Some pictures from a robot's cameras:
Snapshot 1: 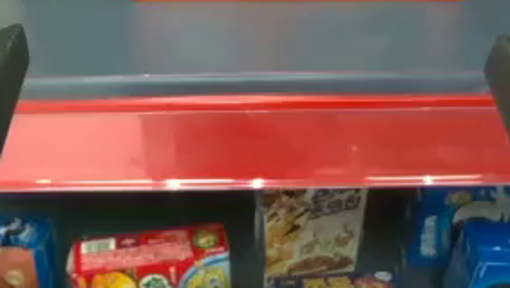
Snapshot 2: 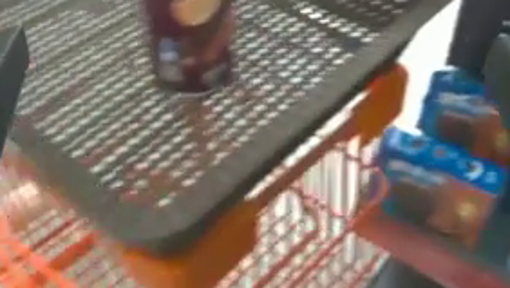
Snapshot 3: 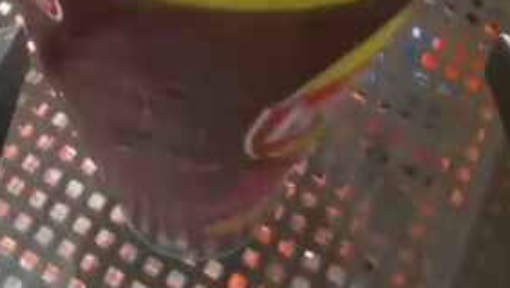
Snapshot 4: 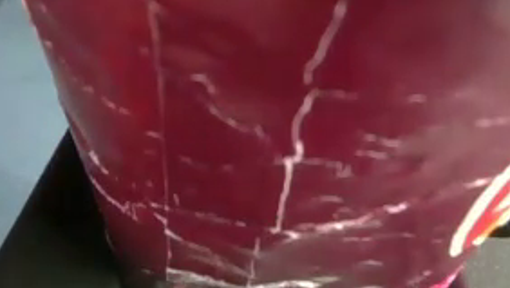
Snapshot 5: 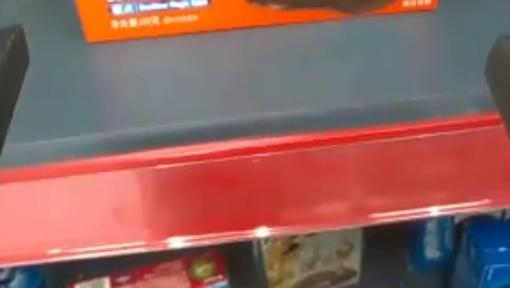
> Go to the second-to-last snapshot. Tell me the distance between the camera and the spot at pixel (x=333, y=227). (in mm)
The camera is 63 millimeters from the spot at pixel (x=333, y=227).
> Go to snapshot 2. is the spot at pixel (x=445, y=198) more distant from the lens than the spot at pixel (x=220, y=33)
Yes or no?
yes
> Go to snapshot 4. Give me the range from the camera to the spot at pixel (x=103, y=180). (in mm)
It's roughly 66 millimeters from the lens.
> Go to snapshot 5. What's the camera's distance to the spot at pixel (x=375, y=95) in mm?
Approximately 245 millimeters.
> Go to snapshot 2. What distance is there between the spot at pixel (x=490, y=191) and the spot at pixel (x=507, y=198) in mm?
roughly 48 millimeters
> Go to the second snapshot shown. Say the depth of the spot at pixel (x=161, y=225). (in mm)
About 329 millimeters.
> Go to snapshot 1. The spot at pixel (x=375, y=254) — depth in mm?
Estimated at 610 millimeters.
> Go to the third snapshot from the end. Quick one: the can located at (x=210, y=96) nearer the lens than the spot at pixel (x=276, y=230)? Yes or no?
yes
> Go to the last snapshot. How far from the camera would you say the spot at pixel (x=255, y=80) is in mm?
It's 255 millimeters away.
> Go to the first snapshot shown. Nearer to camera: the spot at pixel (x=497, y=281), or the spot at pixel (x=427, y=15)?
Going with the spot at pixel (x=427, y=15).
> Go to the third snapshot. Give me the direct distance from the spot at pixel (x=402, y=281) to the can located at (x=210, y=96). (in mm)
Roughly 185 millimeters in a straight line.
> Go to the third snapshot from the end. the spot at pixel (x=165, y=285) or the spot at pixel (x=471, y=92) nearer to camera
The spot at pixel (x=165, y=285) is the nearer one.
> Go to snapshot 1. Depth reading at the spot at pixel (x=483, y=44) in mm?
Roughly 282 millimeters.
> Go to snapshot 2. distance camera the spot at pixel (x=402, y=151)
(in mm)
I'd say 675 millimeters.
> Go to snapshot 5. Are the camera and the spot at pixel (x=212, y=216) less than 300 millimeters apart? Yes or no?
yes
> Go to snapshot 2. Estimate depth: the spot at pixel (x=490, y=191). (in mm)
636 millimeters or so.
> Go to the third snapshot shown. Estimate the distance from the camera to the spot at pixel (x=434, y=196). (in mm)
263 millimeters or so.
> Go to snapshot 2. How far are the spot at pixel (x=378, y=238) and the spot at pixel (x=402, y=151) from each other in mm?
Just about 123 millimeters.
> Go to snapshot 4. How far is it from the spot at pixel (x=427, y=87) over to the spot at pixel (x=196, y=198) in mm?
26 millimeters
